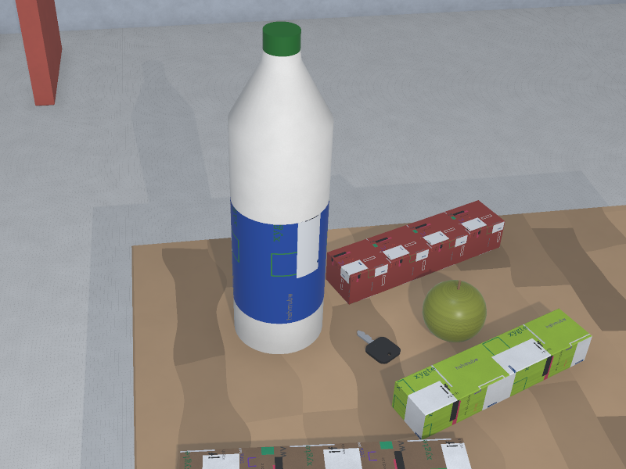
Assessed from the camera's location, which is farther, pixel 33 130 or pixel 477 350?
pixel 33 130

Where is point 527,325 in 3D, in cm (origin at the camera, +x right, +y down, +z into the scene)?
(20.3, 8.7, 78.8)

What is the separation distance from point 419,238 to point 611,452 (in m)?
0.289

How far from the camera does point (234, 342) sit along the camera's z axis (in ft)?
2.641

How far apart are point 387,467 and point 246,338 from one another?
0.196 m

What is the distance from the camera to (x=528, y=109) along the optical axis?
2.639 m

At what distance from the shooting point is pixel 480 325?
0.790m

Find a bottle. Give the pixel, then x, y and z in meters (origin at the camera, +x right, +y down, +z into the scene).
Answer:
(279, 198), at (-0.027, -0.030, 0.684)

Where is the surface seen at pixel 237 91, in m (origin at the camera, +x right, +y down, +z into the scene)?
(-0.243, -0.463, 2.674)

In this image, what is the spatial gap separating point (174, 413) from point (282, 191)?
0.223 meters

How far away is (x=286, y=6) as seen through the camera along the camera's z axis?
10.191 feet

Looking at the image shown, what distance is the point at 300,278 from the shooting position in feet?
2.437

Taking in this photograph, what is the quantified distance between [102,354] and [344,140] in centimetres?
104.2

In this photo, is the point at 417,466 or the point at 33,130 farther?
the point at 33,130

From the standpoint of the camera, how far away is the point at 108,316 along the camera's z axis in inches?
71.72

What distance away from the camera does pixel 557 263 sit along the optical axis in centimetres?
91.9

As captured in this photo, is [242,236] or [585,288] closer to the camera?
[242,236]

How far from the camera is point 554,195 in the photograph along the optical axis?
2259mm

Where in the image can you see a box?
(489, 373)
